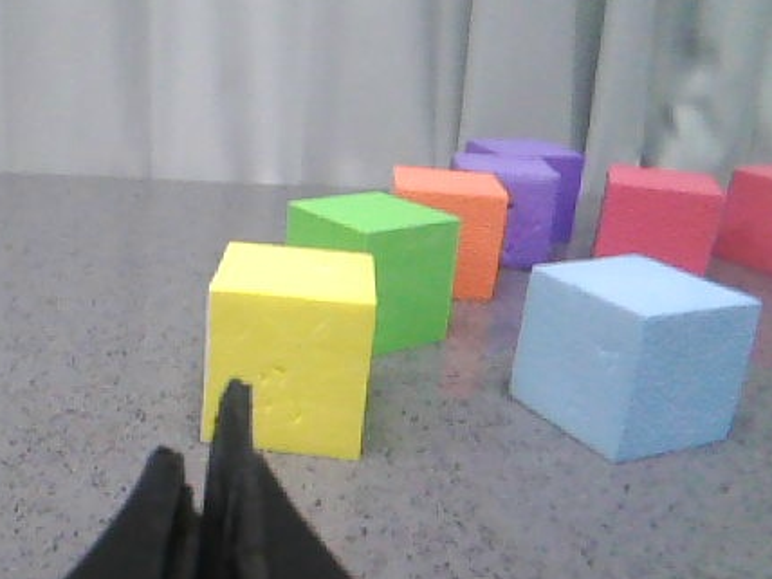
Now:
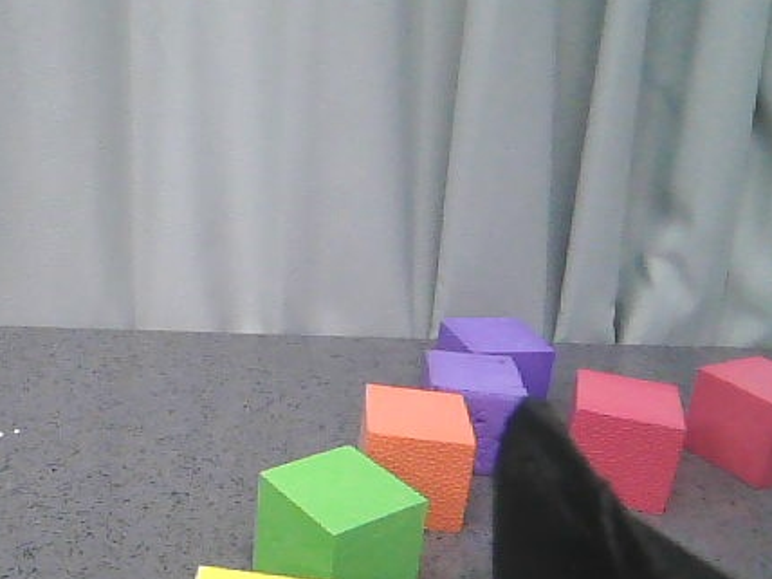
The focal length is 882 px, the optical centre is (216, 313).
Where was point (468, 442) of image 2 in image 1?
[500, 196]
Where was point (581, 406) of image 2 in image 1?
[614, 182]
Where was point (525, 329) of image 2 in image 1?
[554, 143]
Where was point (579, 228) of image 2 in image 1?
[606, 68]
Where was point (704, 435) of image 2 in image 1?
[739, 235]
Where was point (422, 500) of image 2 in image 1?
[457, 221]
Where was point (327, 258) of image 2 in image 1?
[348, 103]
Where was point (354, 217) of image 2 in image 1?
[376, 58]
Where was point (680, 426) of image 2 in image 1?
[718, 195]
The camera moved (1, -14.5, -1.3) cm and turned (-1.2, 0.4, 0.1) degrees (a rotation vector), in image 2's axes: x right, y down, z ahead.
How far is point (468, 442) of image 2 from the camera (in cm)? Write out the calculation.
Match in image 1: (500, 196)
Lens distortion: small
With the camera's turn undone = (500, 196) rotated by (1.2, -0.4, -0.1) degrees = (494, 177)
Disparity in y = 177 - 442 = -265 px
Pixels from centre = 177 - 313 = -136 px
Depth = (focal length * move down - pixels from centre * move ahead) / disparity = (882 * (-14.5) - (-136) * (-1.3)) / (-265) = (-12789 - 176.8) / (-265) = -12965.8 / (-265) = 48.9 cm
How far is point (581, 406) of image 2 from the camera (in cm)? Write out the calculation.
Match in image 1: (614, 182)
Lens distortion: small
With the camera's turn undone = (614, 182) rotated by (1.2, -0.4, -0.1) degrees = (608, 163)
Disparity in y = 163 - 406 = -243 px
Pixels from centre = 163 - 313 = -150 px
Depth = (focal length * move down - pixels from centre * move ahead) / disparity = (882 * (-14.5) - (-150) * (-1.3)) / (-243) = (-12789 - 195) / (-243) = -12984 / (-243) = 53.4 cm
